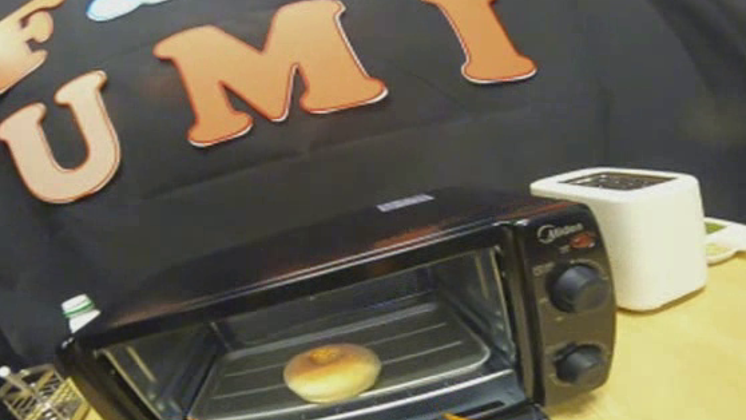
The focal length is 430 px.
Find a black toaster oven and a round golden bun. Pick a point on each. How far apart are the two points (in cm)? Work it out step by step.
Black toaster oven: at (389, 240), depth ≈ 24.1 cm
Round golden bun: at (332, 371), depth ≈ 28.8 cm
Difference in the image plane ≈ 10.5 cm
Depth difference = 28.8 - 24.1 = 4.7 cm
Total distance = √(difference in the image plane² + depth difference²) = √(10.5² + 4.7²) = 11.5 cm
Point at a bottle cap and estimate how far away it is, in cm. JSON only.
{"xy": [78, 306], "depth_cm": 44.8}
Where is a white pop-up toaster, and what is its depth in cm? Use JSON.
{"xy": [638, 232], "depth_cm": 32.6}
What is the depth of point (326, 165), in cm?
80.2
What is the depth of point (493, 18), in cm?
71.2
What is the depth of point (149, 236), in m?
0.836
